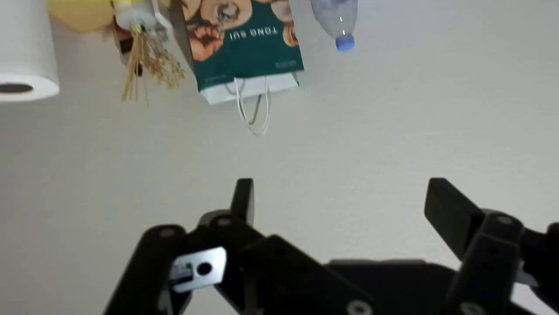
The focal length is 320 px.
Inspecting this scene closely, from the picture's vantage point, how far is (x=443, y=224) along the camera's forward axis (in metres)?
0.144

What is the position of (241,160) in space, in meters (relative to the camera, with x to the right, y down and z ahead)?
(-0.077, 0.005, 0.621)

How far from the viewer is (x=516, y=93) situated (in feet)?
1.959

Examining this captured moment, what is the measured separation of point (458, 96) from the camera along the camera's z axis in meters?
0.603

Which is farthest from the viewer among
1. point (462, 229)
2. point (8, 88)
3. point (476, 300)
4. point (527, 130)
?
point (527, 130)

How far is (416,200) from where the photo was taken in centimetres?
58.8

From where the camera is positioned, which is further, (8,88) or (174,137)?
(174,137)

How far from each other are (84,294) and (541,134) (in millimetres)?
912

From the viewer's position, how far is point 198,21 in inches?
21.46

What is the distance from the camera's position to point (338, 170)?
0.605m

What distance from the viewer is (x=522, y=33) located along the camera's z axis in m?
0.609

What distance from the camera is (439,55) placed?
0.614 metres

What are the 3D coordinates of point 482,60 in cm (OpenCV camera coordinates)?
(38.1, -18.6, 60.8)

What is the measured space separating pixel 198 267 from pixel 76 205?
2.137ft

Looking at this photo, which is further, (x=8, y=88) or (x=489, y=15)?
(x=489, y=15)

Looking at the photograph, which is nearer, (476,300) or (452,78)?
(476,300)

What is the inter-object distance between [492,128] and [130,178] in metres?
0.698

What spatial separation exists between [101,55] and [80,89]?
8.1 centimetres

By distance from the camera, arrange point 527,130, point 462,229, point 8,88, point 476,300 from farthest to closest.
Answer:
point 527,130 > point 8,88 > point 462,229 > point 476,300

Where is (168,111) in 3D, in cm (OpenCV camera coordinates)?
(-22.7, -9.4, 64.5)

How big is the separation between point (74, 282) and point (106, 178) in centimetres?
20.9

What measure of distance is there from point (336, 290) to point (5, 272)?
32.11 inches

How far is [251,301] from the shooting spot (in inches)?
3.88
